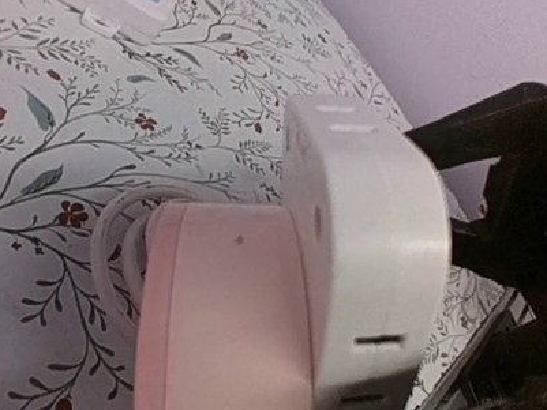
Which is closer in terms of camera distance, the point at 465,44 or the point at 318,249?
the point at 318,249

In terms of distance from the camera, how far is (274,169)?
1.090 feet

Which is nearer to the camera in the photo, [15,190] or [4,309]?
[4,309]

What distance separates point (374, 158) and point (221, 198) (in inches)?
8.42

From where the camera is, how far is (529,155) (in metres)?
0.128

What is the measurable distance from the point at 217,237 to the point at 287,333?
22 millimetres

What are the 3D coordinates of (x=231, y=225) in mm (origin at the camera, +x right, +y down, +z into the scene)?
(-8, 4, 84)

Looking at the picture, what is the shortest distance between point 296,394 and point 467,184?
60.2 cm

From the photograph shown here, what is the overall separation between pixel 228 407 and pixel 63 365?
12.8 cm

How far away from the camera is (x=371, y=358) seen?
6.4 centimetres

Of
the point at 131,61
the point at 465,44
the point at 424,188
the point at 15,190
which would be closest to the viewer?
the point at 424,188

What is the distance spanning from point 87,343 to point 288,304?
13.4 centimetres

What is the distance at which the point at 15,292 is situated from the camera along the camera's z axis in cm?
16.4

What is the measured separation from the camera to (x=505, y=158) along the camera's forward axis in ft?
0.443

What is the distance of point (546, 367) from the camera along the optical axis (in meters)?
0.367

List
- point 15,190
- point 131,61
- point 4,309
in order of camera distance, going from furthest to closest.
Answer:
point 131,61 → point 15,190 → point 4,309

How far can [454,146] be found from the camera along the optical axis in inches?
4.87

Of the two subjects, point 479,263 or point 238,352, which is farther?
point 479,263

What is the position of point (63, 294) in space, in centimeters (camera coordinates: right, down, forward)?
(-8.7, 3.7, 17.8)

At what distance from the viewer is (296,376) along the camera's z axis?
66 mm

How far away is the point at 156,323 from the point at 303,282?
0.97 inches

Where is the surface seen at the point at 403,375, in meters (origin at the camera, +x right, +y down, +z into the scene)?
(0.020, 0.026, 0.066)

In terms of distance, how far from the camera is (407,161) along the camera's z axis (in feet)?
0.224
